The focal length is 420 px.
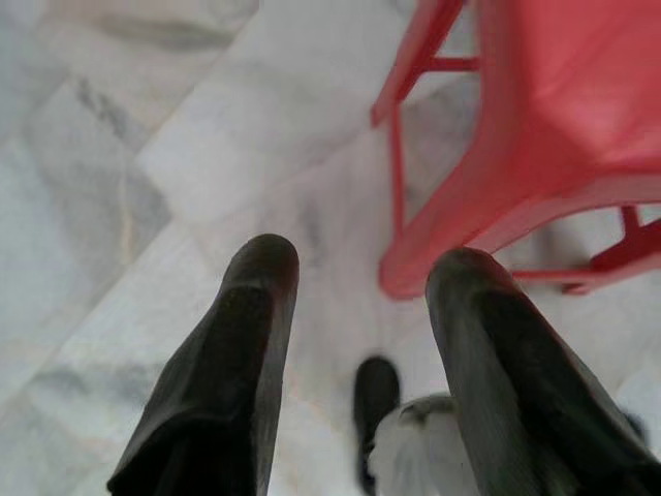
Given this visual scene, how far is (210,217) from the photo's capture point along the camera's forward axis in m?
0.693

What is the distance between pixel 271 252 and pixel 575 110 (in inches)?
9.34

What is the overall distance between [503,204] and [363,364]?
416mm

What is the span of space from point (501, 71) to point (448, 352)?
238 millimetres

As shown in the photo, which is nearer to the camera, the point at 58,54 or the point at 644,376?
the point at 644,376

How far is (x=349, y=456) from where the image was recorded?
0.621 meters

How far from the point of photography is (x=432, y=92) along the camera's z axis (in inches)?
28.38

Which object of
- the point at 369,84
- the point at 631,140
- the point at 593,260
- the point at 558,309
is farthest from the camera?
the point at 369,84

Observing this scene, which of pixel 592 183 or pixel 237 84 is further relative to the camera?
pixel 237 84

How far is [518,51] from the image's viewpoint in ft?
0.849

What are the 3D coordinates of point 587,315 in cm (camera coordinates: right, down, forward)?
(40.9, 10.5, 66.5)

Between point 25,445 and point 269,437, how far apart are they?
2.545 feet

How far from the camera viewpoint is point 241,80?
29.39 inches

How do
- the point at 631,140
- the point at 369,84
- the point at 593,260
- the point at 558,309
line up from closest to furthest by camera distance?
1. the point at 631,140
2. the point at 593,260
3. the point at 558,309
4. the point at 369,84

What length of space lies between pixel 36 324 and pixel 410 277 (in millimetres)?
588

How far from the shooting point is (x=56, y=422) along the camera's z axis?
0.645m

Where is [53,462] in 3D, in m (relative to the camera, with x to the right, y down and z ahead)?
(-0.415, 0.320, 0.637)

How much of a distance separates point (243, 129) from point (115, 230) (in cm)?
27.0

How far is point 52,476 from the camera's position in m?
0.633

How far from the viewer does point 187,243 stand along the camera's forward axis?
685 millimetres

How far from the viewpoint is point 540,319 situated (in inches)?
2.82

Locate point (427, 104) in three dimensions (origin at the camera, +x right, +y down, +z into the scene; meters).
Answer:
(0.166, -0.246, 0.717)

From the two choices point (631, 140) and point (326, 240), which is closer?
point (631, 140)
